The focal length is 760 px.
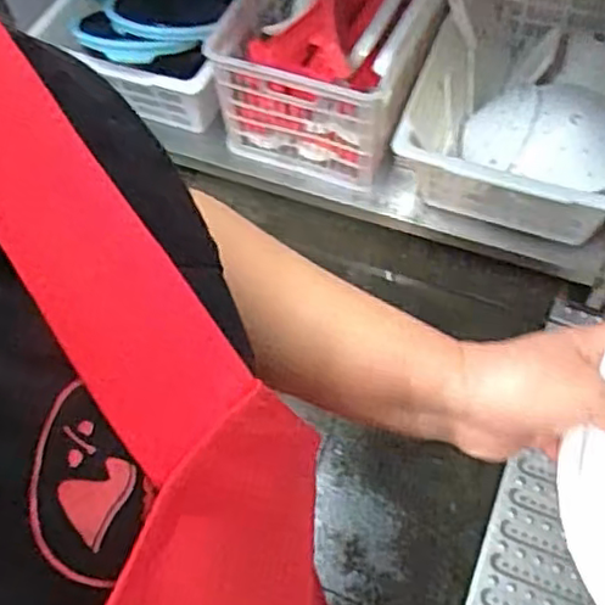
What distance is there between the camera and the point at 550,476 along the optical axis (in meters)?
1.329

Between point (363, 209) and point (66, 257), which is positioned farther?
point (363, 209)

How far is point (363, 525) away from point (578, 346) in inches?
37.86

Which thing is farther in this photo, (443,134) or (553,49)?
(553,49)

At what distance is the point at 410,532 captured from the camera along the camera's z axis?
129.0 centimetres

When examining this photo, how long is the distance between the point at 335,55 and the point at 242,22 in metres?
0.237

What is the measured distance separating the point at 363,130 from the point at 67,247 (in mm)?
1139

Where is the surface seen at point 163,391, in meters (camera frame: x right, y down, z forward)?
(-0.044, 0.028, 0.249)

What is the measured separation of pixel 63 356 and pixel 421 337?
218mm

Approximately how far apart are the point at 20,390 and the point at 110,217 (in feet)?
0.207

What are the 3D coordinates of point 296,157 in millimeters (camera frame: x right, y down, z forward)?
(-10, -292, 1486)

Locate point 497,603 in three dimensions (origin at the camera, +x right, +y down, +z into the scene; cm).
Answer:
(31.0, 47.1, 122.8)

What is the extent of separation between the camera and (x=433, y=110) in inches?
52.69

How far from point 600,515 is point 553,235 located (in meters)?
1.006

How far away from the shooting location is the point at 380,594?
124.9 cm

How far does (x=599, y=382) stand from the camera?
15.51 inches

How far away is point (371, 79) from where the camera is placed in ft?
4.399

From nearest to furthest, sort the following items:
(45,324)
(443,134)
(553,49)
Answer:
(45,324), (443,134), (553,49)

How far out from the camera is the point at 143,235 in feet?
0.840

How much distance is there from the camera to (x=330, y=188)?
146.8cm

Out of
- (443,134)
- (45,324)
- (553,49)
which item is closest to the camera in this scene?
(45,324)

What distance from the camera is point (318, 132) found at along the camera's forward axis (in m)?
1.377

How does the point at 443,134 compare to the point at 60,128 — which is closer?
the point at 60,128
